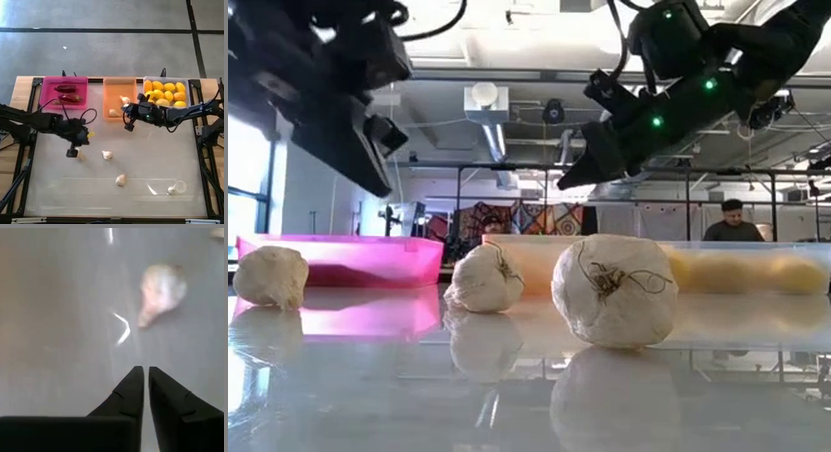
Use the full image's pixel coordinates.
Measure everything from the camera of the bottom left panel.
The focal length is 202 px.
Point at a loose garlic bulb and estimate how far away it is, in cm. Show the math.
Position in the image: (159, 288)
Endpoints: (142, 295), (182, 298)
Size in the image = sqrt((182 - 142)**2 + (298 - 295)**2) = 40 px
Actual size ~ 3.7 cm
Depth = focal length * actual size / size in the image = 202 * 3.7 / 40 = 18.7 cm
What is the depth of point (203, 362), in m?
0.198
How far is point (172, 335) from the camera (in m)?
0.206
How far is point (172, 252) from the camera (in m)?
0.237
